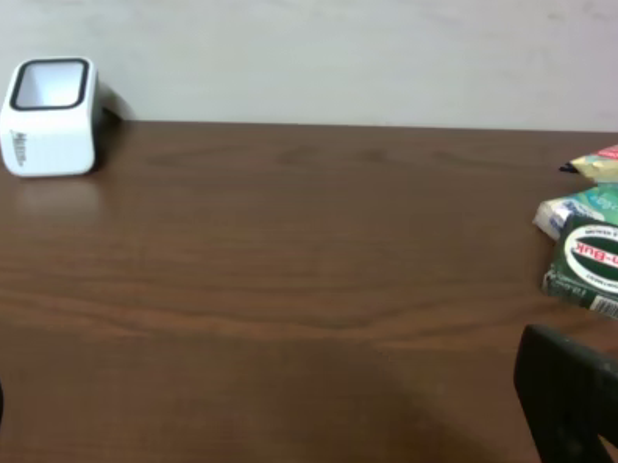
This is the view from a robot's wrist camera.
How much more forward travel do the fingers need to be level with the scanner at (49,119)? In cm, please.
Approx. 38.4 cm.

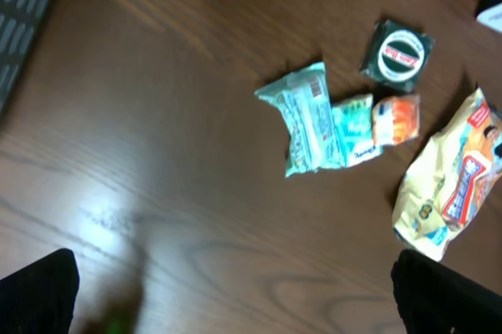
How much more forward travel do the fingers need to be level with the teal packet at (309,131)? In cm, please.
Approx. 26.3 cm.

